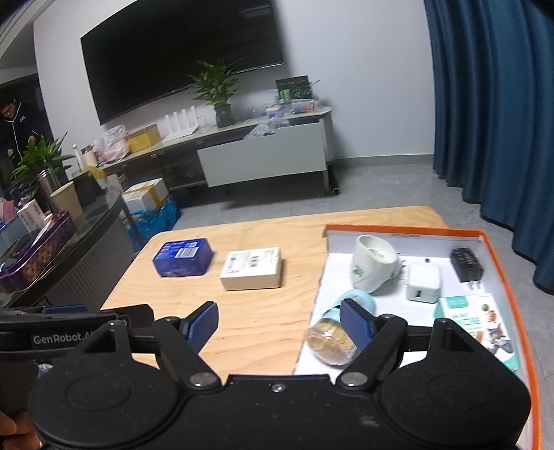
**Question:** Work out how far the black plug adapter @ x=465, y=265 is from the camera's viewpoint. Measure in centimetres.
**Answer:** 26.5 centimetres

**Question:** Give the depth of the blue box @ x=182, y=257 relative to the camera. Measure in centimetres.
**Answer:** 37.9 centimetres

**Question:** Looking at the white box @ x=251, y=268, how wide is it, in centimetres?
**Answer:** 8.2 centimetres

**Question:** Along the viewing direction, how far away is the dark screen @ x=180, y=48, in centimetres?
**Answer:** 112.3 centimetres

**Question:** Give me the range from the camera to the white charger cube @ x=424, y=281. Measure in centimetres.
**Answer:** 25.4 centimetres

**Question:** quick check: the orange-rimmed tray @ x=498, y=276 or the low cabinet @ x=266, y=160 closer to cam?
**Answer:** the orange-rimmed tray

